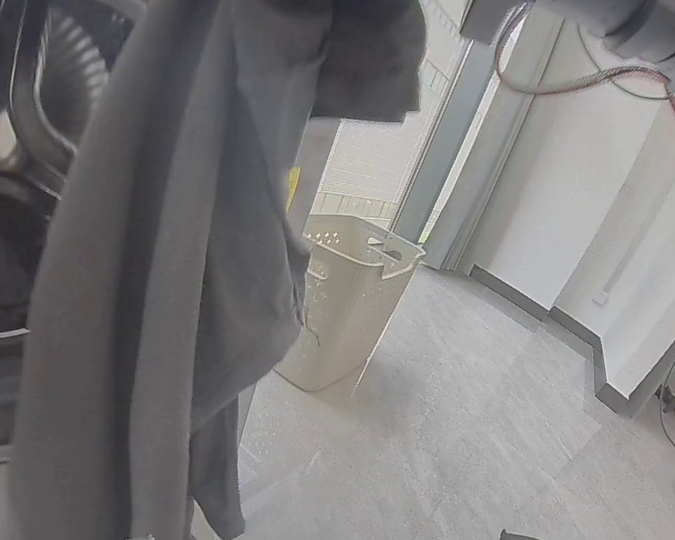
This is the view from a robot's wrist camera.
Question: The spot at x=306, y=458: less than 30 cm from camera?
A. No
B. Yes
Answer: A

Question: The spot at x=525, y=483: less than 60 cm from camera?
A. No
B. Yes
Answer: A

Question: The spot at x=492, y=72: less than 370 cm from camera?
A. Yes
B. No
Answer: A

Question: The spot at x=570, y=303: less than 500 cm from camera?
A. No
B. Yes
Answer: B

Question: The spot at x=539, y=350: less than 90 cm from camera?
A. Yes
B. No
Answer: B

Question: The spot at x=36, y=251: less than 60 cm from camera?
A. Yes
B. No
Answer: A

